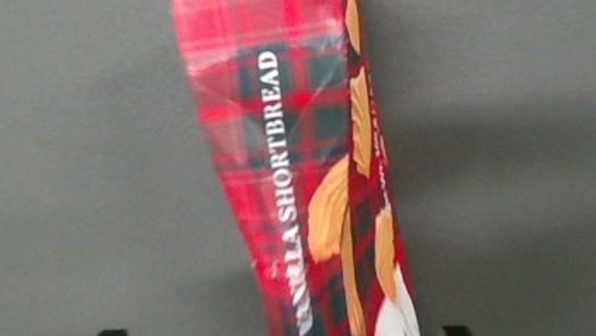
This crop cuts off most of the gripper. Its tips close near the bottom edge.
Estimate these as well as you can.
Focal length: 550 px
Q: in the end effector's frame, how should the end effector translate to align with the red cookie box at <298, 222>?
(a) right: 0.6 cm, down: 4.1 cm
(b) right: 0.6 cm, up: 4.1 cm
b

